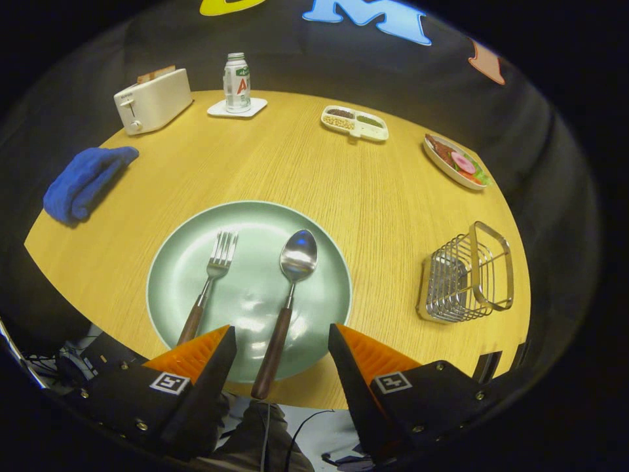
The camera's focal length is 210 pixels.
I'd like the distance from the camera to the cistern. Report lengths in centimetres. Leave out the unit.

no cistern visible

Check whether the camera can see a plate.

yep

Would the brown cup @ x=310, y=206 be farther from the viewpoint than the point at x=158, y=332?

not in frame

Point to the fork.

x=209, y=278

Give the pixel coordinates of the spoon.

x=291, y=288

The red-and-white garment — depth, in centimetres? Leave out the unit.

can't see any red-and-white garment

